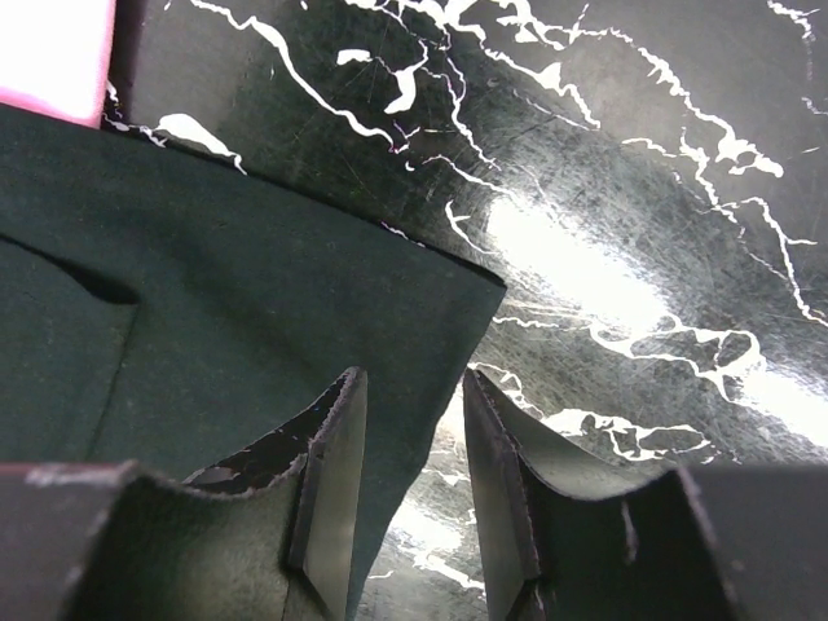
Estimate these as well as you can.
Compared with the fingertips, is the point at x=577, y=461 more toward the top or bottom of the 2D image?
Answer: bottom
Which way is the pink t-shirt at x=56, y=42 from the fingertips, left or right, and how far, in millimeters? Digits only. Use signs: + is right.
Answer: -115
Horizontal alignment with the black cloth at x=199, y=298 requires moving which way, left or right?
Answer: left
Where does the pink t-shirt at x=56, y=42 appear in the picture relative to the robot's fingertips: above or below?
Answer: above
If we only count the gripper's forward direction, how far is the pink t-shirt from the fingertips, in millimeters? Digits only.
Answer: 92
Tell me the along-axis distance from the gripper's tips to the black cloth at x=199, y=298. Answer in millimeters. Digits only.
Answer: 57
